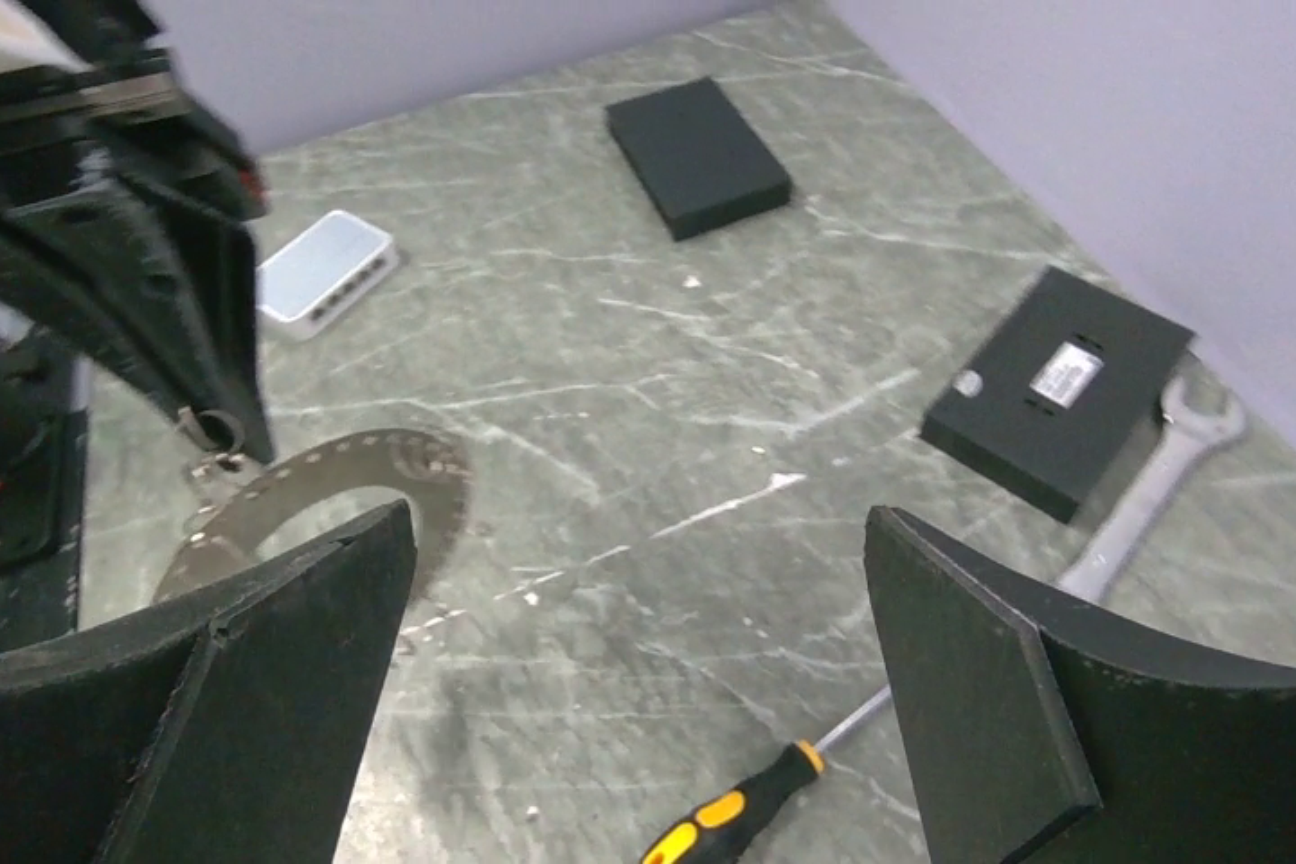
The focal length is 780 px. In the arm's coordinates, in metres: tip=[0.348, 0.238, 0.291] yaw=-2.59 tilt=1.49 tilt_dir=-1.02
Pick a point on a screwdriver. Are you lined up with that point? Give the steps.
Screwdriver: at (731, 814)
Going straight down, the gripper lands at: (695, 804)
Offset right in the image: about 0.017 m
Offset up in the image: about -0.008 m
Image right, in the arm's axes = (cos(yaw), sin(yaw)) = (cos(-2.59), sin(-2.59)) = (-0.852, -0.524)
Image up, in the arm's axes = (-sin(yaw), cos(yaw)) = (0.524, -0.852)
Move = offset right * image right + offset up * image up = 0.017 * (-0.852, -0.524) + (-0.008) * (0.524, -0.852) = (-0.019, -0.002) m
New position = tip + move = (0.348, 0.238) + (-0.019, -0.002) = (0.329, 0.236) m
Length of the move = sqrt((-0.019)^2 + (-0.002)^2) = 0.019 m
Lined up (within 0.02 m)? 0.019 < 0.02, so yes
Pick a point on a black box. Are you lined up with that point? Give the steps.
Black box: at (1044, 418)
Going straight down, the gripper lands at: (695, 804)
Offset right in the image: about 0.210 m
Offset up in the image: about 0.201 m
Image right, in the arm's axes = (cos(yaw), sin(yaw)) = (cos(-2.59), sin(-2.59)) = (-0.852, -0.524)
Image up, in the arm's axes = (-sin(yaw), cos(yaw)) = (0.524, -0.852)
Move = offset right * image right + offset up * image up = 0.210 * (-0.852, -0.524) + 0.201 * (0.524, -0.852) = (-0.074, -0.281) m
New position = tip + move = (0.348, 0.238) + (-0.074, -0.281) = (0.274, -0.043) m
Length of the move = sqrt((-0.074)^2 + (-0.281)^2) = 0.291 m
Lined up (within 0.02 m)? 0.291 >= 0.02, so no
